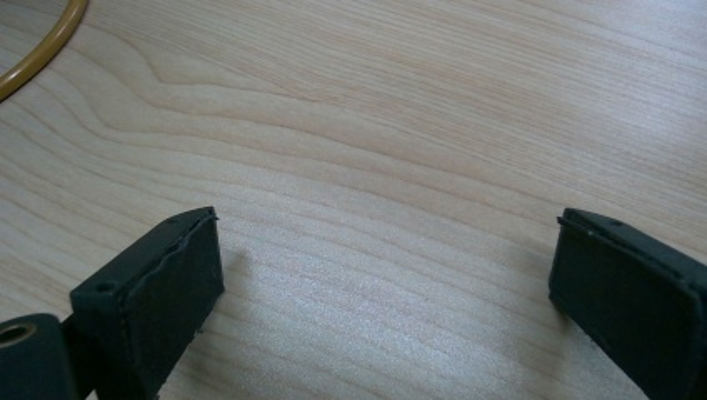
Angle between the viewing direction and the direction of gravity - 28 deg
